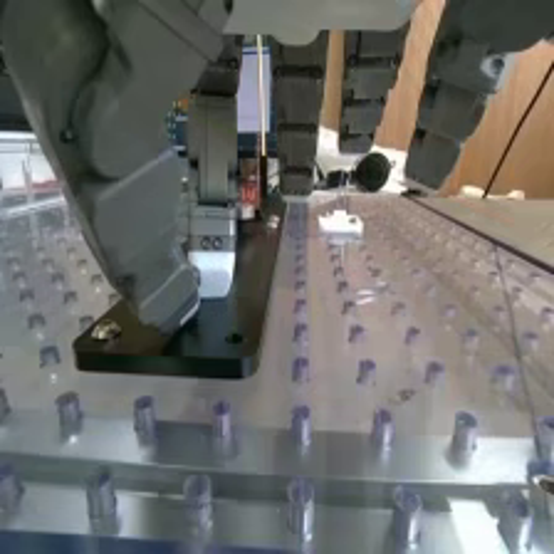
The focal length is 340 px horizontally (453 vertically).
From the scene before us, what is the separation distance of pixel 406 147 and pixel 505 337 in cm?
274.3

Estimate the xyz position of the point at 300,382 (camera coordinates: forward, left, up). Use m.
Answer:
(0.120, -0.007, -0.028)

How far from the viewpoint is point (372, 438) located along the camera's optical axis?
3.84 inches

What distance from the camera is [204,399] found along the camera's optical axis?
111mm

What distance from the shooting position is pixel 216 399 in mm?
111

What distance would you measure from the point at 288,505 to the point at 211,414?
35 millimetres

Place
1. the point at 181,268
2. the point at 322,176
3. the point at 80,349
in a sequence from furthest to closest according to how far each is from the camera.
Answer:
the point at 322,176, the point at 80,349, the point at 181,268

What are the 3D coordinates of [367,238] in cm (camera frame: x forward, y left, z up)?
(29.0, -7.4, 2.4)

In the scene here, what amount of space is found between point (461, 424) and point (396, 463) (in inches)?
0.96

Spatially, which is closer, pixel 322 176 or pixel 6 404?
pixel 6 404

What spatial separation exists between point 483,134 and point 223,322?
3.149 metres

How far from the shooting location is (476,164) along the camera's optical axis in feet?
8.935

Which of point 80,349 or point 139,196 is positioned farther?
point 80,349

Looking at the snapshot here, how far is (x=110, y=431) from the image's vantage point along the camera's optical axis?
9.9cm

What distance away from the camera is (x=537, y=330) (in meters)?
0.152

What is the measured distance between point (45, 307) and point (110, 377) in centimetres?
7.7

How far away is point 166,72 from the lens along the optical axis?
0.066 m

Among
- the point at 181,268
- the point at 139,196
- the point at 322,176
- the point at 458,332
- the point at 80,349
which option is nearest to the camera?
the point at 139,196

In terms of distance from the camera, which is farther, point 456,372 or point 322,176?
point 322,176

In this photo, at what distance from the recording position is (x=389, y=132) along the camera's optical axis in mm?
2610

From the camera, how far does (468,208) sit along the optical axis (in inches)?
17.41

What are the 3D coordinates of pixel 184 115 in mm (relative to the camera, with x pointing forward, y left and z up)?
(1194, 341, 429)
